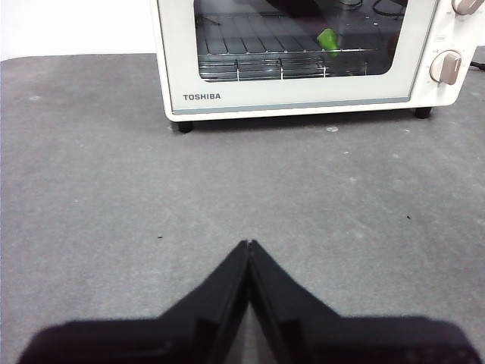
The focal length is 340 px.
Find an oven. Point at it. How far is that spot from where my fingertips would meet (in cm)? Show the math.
Where the fingertips would meet: at (251, 265), depth: about 12.3 cm
Oven: at (303, 90), depth: about 40.3 cm
Forward = object depth - fingertip depth = 40.3 - 12.3 = 28.0 cm
Right of the fingertips: about 6.3 cm
Down from the fingertips: about -13.7 cm
Total distance = sqrt(forward^2 + right^2 + down^2) = sqrt(28.0^2 + 6.3^2 + (-13.7)^2) = 31.8 cm
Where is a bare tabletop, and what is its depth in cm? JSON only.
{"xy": [114, 197], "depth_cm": 32.8}
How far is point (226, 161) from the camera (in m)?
0.381
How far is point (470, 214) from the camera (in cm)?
31.4
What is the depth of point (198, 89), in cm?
38.1
